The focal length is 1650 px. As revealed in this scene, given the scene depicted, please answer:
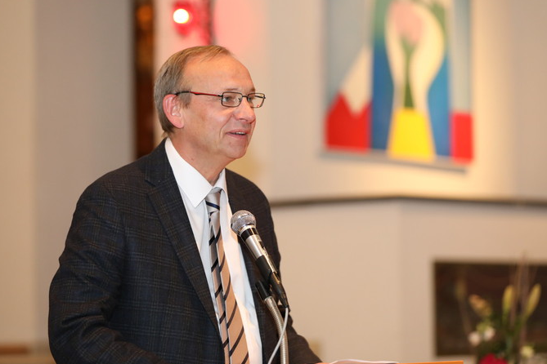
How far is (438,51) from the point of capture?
1249 cm

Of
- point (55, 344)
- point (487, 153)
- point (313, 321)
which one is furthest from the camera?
point (487, 153)

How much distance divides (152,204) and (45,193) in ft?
22.5

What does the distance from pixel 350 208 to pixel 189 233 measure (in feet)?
18.4

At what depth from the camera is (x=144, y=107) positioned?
1245 cm

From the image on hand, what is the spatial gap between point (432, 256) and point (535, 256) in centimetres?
114

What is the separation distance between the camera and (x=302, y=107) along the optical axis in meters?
11.5

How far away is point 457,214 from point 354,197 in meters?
0.77

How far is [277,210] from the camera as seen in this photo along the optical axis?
10618 mm

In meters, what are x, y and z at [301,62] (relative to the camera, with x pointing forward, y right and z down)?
(11.51, 0.19, -0.84)

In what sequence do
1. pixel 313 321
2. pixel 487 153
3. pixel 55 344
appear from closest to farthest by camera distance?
1. pixel 55 344
2. pixel 313 321
3. pixel 487 153

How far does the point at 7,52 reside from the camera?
11335mm

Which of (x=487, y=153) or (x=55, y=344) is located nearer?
(x=55, y=344)

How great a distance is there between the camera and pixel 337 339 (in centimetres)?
1004

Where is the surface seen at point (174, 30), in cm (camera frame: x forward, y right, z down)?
(1135, -68, -104)

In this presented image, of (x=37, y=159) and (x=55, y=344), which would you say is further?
(x=37, y=159)

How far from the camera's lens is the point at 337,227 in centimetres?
1023

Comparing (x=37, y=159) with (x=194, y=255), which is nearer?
(x=194, y=255)

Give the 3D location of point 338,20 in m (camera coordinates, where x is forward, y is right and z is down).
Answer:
(11.83, 0.47, -1.16)

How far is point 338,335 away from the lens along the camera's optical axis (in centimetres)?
1005

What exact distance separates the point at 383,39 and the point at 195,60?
7.21m

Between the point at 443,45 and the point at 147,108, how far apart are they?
2305 mm

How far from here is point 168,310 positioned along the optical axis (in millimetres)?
4464
